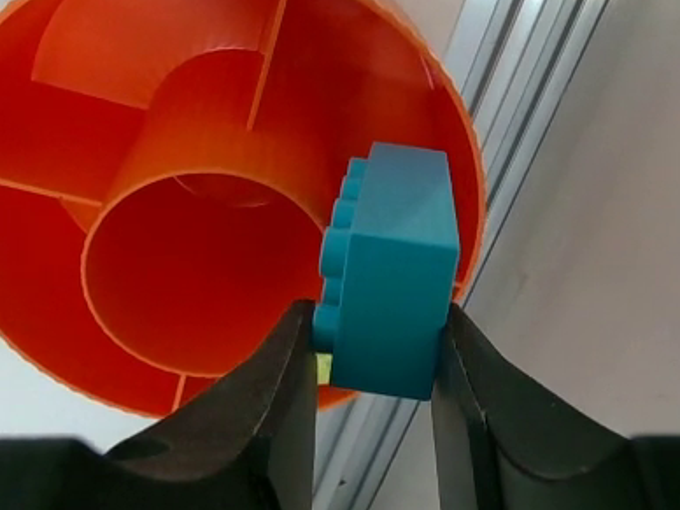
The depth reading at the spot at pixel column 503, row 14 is 26.8 cm.
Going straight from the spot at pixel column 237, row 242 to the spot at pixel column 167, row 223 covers 2.5 cm.
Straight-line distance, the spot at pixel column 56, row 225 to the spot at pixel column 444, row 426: 16.9 cm.
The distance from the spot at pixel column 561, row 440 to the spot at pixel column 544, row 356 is 22.4 cm.
